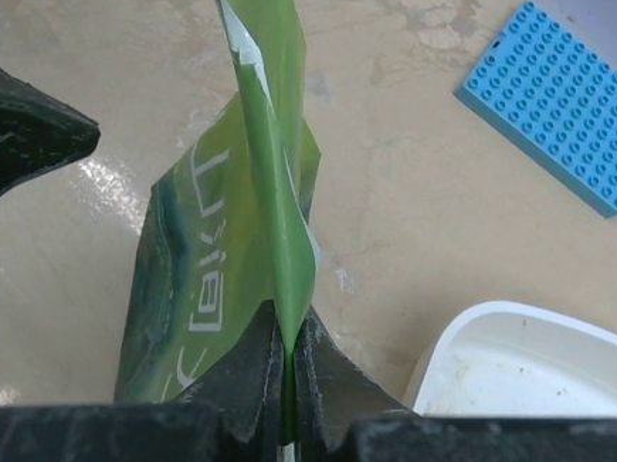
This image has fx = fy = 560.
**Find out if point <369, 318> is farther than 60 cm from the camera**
no

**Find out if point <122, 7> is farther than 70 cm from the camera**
no

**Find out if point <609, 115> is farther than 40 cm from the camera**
yes

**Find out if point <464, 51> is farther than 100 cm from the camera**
no

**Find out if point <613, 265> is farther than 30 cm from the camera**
yes

